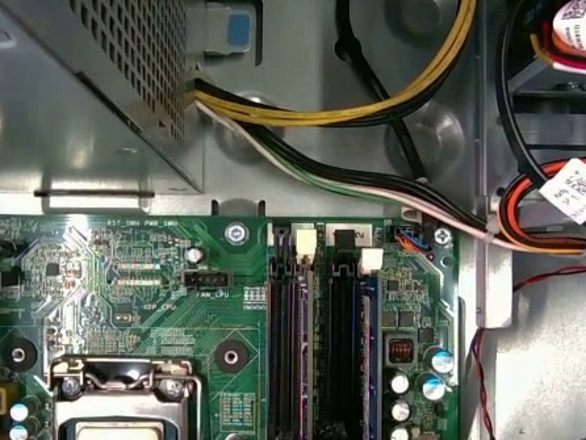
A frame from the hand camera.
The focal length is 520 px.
| the bluish-green ram stick at pixel [371, 353] distance from viewpoint | 16.3 centimeters |
| the power supply box at pixel [15, 51] distance from viewpoint | 6.2 centimeters |
| point [204, 210] distance from viewpoint | 19.1 centimeters |
| point [388, 126] distance from viewpoint | 19.9 centimeters |
| point [325, 385] distance from viewpoint | 16.9 centimeters |
| point [372, 214] distance from viewpoint | 18.9 centimeters |
